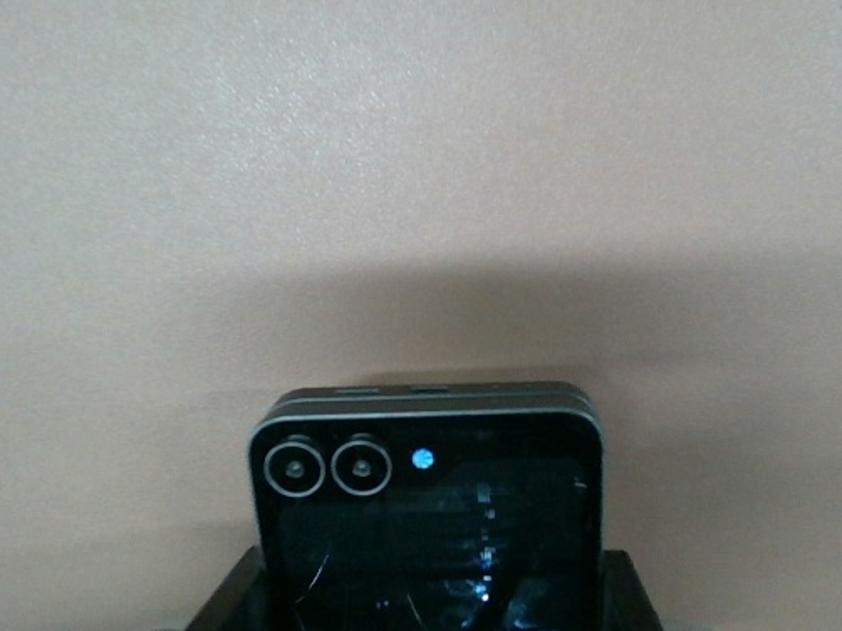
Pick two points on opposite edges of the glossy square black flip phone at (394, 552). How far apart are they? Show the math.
Physical span ≈ 7.3 cm
Edges: (263, 554), (600, 551)
Span in the image = √((600 − 263)² + (554 − 551)²) = 337 px
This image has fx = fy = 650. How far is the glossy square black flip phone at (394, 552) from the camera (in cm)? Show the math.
Distance from the camera = focal length × physical span / span in the image = 650 × 7.3 / 337 = 14.1 cm
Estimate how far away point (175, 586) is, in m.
0.184
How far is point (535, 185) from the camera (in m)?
0.170
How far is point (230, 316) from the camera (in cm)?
17.1
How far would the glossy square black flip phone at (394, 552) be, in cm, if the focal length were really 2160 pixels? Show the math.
Distance from the camera = focal length × physical span / span in the image = 2160 × 7.3 / 337 = 46.8 cm
